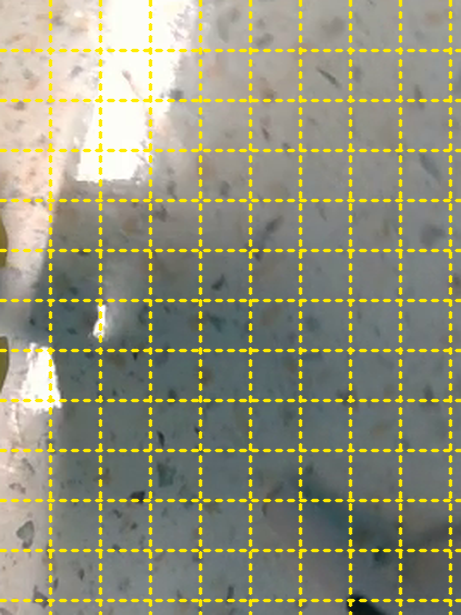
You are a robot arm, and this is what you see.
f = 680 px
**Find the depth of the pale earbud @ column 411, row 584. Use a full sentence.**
From the viewpoint of this photo, the pale earbud @ column 411, row 584 is 8.1 cm away.

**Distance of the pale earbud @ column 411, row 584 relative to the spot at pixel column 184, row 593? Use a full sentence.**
Taking depth into account, the spot at pixel column 184, row 593 and the pale earbud @ column 411, row 584 are 3.3 cm apart.

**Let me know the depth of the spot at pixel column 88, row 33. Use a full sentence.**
The camera is separated from the spot at pixel column 88, row 33 by 10.5 cm.

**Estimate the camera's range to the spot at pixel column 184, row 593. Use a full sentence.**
From the viewpoint of this photo, the spot at pixel column 184, row 593 is 9.7 cm away.

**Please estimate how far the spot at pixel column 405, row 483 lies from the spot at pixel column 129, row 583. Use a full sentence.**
The distance from the spot at pixel column 405, row 483 to the spot at pixel column 129, row 583 is 4.3 cm.

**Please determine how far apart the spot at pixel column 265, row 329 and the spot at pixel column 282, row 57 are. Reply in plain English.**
Straight-line distance, the spot at pixel column 265, row 329 to the spot at pixel column 282, row 57: 3.8 cm.

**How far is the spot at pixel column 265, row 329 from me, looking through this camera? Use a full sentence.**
From where the picture was taken, the spot at pixel column 265, row 329 is about 9.4 cm away.

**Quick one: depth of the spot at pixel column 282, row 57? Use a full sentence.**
The estimated depth of the spot at pixel column 282, row 57 from the camera is 9.4 cm.

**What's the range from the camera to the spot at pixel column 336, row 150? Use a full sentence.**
Seen from the camera, the spot at pixel column 336, row 150 lies at a depth of 9.1 cm.

